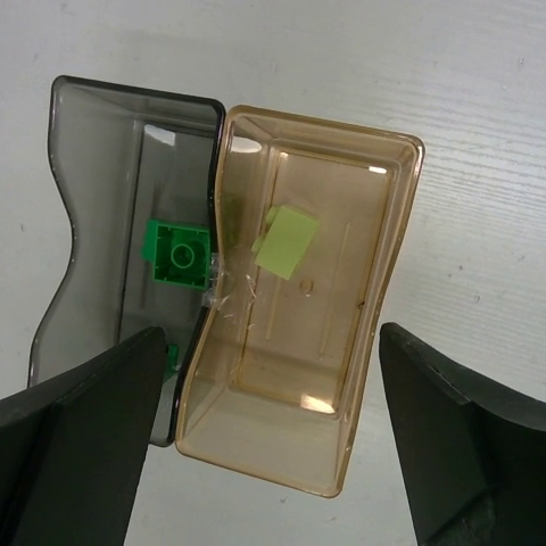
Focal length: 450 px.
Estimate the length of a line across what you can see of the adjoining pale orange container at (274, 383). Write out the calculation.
Physical span ≈ 15.8 cm
Edge pixels: (256, 475), (327, 122)
Apparent span = √((327 - 256)² + (475 - 122)²) = 360 px
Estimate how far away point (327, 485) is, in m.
0.20
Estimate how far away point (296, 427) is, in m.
0.25
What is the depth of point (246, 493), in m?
0.28
